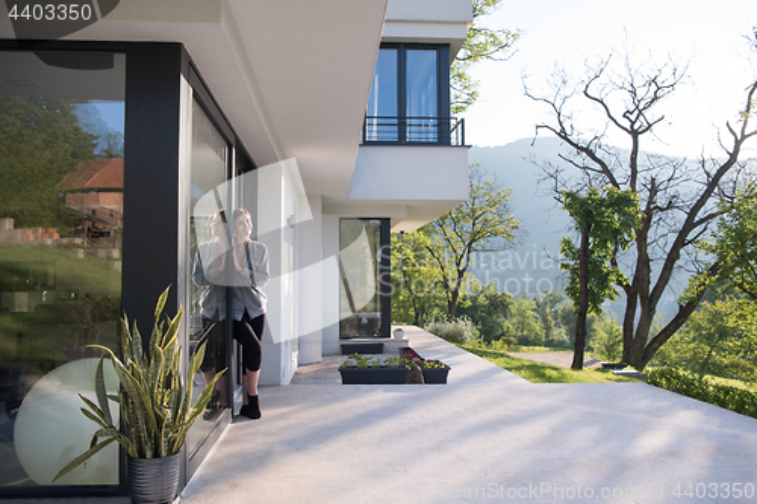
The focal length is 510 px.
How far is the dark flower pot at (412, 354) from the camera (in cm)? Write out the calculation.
Edge pixels: (400, 357), (424, 359)
Actual size: about 36.2 cm
Apparent size = sqrt((424 - 400)^2 + (359 - 357)^2) = 24 px
Distance from the camera = focal length * actual size / apparent size = 510 * 36.2 / 24 = 769.2 cm
